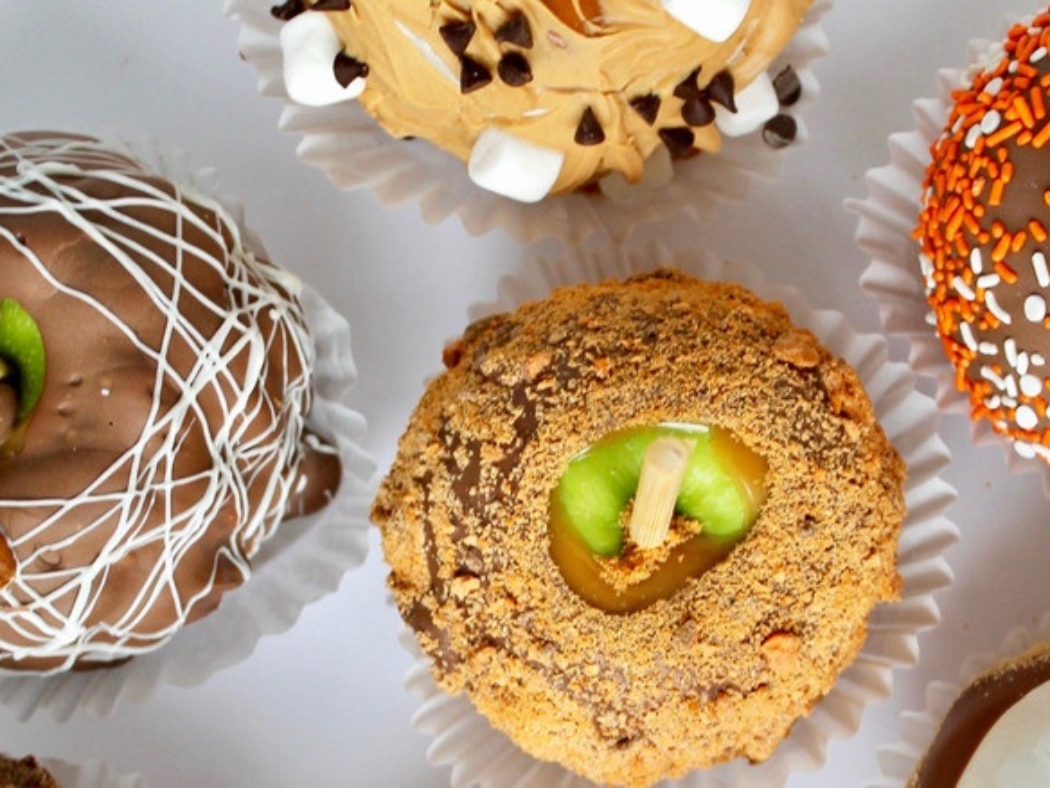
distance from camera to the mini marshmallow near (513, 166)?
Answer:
Approx. 318 millimetres
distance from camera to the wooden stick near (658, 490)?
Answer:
Approx. 270 millimetres
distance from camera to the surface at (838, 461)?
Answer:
Approx. 302 millimetres
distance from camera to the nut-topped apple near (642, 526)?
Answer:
Approx. 280 millimetres
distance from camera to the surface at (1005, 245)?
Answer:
Approx. 304 millimetres
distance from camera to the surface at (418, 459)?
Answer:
Approx. 311 millimetres
